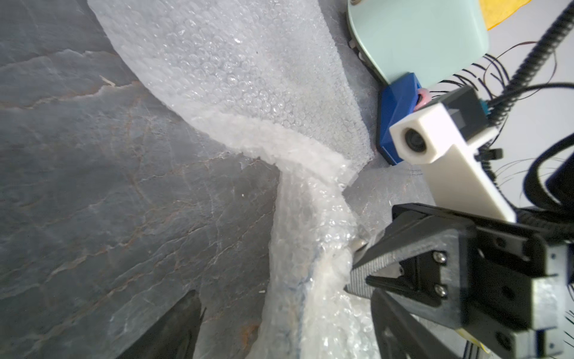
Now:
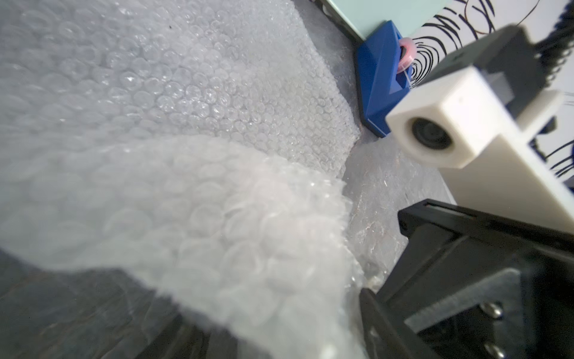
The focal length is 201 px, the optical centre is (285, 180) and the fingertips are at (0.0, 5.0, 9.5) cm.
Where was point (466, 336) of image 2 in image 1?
[424, 286]
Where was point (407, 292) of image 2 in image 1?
[386, 242]
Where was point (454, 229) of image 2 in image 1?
[426, 213]
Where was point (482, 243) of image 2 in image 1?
[441, 218]
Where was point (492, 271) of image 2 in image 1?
[442, 229]
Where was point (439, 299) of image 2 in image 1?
[406, 244]
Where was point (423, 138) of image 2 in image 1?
[411, 144]
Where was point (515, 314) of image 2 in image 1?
[454, 261]
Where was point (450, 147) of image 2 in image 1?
[425, 149]
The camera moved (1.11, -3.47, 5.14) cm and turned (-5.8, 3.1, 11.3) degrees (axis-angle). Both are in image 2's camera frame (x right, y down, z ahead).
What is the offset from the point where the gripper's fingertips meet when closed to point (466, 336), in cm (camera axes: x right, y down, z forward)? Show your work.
In image 1: (424, 286)
Lens distortion: small
With the camera's turn undone = (424, 286) rotated by (5.8, -3.1, -11.3) degrees = (418, 233)
Shift in y = 233 - 336 = -103 px
Pixels from centre = 233 - 180 = 53 px
Depth = (focal length * move down - pixels from centre * move ahead) / shift = (201 * (-3.47) - 53 * 5.14) / (-103) = (-697.47 - 272.42) / (-103) = -969.89 / (-103) = 9.4 cm
Right of the camera ~ 8.6 cm
Down from the camera ~ 6.9 cm
From the fingertips = (right, down, depth) - fingertips = (8.6, 6.9, 9.4) - (0.0, 5.0, 9.5) = (8.6, 1.9, -0.1) cm
Between the fingers? no
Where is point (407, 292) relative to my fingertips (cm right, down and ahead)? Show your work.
In image 1: (386, 242)
Lens distortion: small
With the camera's turn undone = (386, 242) rotated by (5.8, -3.1, -11.3) degrees = (379, 200)
Shift in y = 200 - 292 = -92 px
Pixels from centre = 200 - 180 = 20 px
Depth = (focal length * move down - pixels from centre * move ahead) / shift = (201 * (-3.47) - 20 * 5.14) / (-92) = (-697.47 - 102.8) / (-92) = -800.27 / (-92) = 8.7 cm
Right of the camera ~ 5.3 cm
Down from the camera ~ 4.5 cm
From the fingertips = (right, down, depth) - fingertips = (5.3, 4.5, 8.7) - (0.0, 5.0, 9.5) = (5.3, -0.5, -0.8) cm
Between the fingers? no
